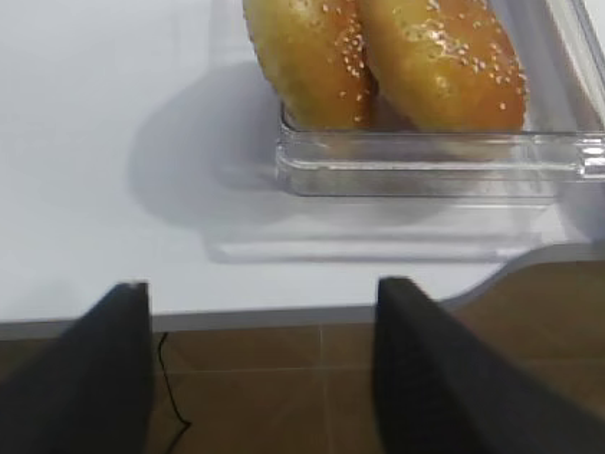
measured depth of pixel (582, 121) (centimetres):
31
depth to pixel (301, 109) (centimetres):
27
camera depth of pixel (476, 196) (centimetres):
31
camera depth of pixel (0, 155) (centimetres):
31
pixel (582, 121) → pixel (269, 122) length (centimetres):
14
